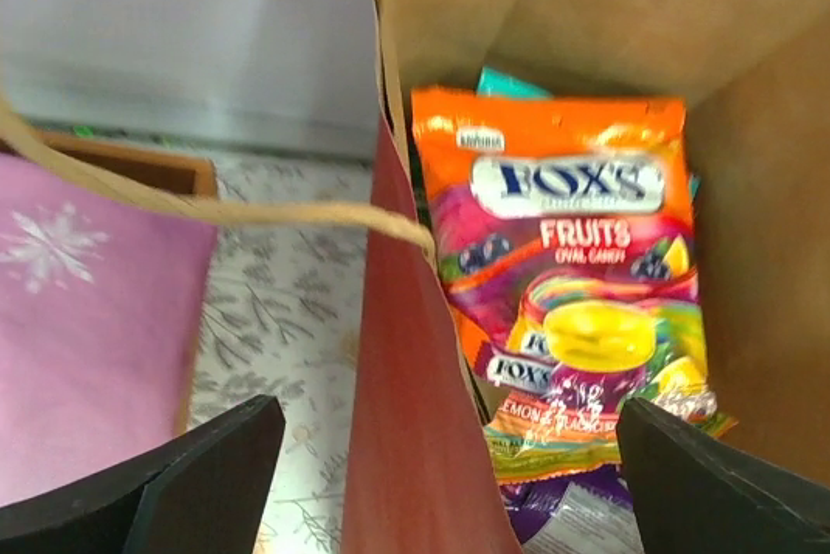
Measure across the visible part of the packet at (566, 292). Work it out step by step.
True size ≈ 17.0 cm
Opposite edges: (546, 100), (586, 471)
Size in pixels = √((586 − 546)² + (471 − 100)²) = 373 px
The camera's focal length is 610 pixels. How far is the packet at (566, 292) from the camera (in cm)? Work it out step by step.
Depth = focal length × true size / size in pixels = 610 × 17.0 / 373 = 27.8 cm
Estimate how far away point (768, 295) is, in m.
0.293
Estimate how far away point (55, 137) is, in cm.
29.0
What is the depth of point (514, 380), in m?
0.246
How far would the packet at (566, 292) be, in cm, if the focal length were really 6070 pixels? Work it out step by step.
Depth = focal length × true size / size in pixels = 6070 × 17.0 / 373 = 276.6 cm
